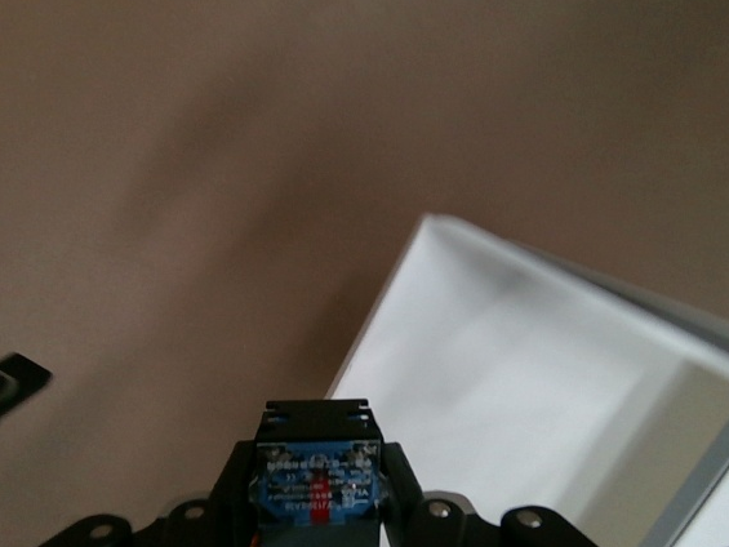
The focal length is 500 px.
Give me the range from the camera to the white drawer near (518,399). Roughly is fine.
261 millimeters
What's the camera's distance to the spot at (614,377)? Roughly is fine.
264 millimeters
How far away does the spot at (622,3) sit from the point where this was shot? Roughly is fine.
426 millimeters
Is the spot at (536,359) more distant from the camera than 330 millimeters? Reply YES or NO.
NO
Between the white drawer near (518,399) and the spot at (350,417), what's the distance? Roughly is fine.
143 millimeters
How distant is the spot at (614,377) from the spot at (622,3)? Roughly is fine.
336 millimeters
Estimate the distance between the camera and the spot at (667,265). Roughly is fine.
493 millimeters
